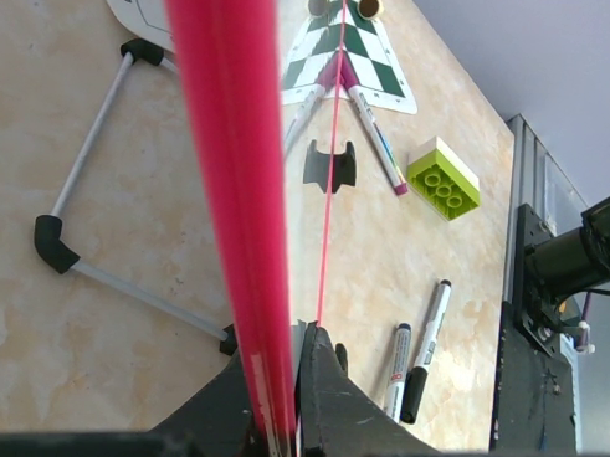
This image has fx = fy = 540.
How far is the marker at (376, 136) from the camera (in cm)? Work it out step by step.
Real size ~ 12.3 cm
Opposite edges: (343, 66), (403, 193)
Size in the image = sqrt((403 - 343)**2 + (193 - 66)**2) = 140 px
Depth = focal length * real size / size in the image = 540 * 12.3 / 140 = 47.4 cm
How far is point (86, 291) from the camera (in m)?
0.233
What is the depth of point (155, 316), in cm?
25.1
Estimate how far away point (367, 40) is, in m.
0.528
